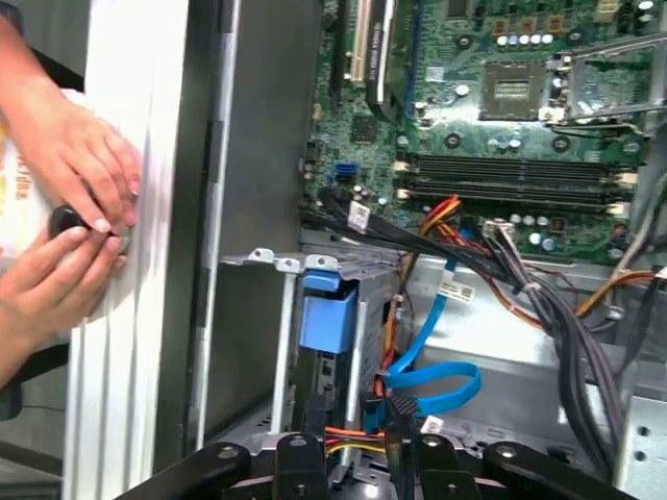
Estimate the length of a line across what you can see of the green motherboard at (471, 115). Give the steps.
Physical size ≈ 24.4 cm
Opposite edges: (315, 98), (644, 135)
Size in the image = √((644 − 315)² + (135 − 98)²) = 331 px
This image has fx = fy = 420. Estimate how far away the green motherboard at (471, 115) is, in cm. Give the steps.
Distance from the camera = focal length × physical size ÷ size in the image = 420 × 24.4 ÷ 331 = 31.0 cm
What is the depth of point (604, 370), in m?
0.217
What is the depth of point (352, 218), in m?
0.273
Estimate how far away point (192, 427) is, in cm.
22.3
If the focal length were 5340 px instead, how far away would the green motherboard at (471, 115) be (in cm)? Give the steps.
Distance from the camera = focal length × physical size ÷ size in the image = 5340 × 24.4 ÷ 331 = 393.6 cm
